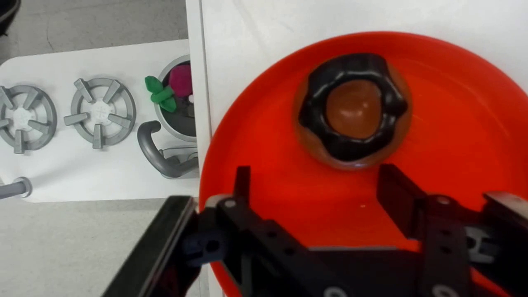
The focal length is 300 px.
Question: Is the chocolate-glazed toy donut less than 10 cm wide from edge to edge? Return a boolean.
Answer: true

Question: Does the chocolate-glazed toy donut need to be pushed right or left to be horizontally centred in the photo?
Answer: left

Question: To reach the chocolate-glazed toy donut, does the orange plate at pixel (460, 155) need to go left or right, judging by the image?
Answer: left

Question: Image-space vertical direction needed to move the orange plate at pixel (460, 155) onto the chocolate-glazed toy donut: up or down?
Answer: up

